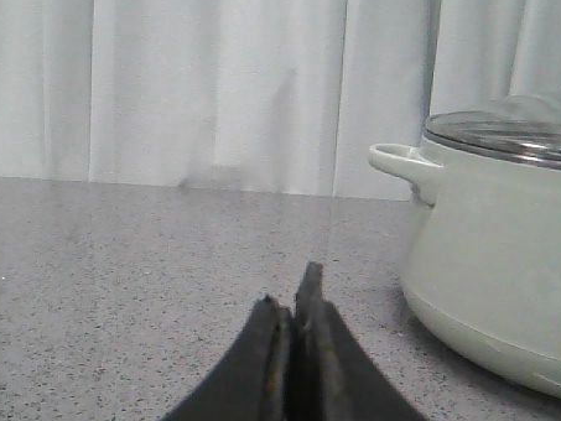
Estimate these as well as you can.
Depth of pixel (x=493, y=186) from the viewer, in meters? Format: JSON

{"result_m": 0.320}

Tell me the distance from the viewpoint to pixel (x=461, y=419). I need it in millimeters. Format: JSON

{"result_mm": 312}

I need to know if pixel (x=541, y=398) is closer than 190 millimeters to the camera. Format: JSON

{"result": false}

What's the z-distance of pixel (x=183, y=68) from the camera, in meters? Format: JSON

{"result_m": 0.756}

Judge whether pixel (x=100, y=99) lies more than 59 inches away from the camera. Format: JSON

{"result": false}

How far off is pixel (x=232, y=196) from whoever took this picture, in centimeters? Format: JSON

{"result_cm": 77.2}

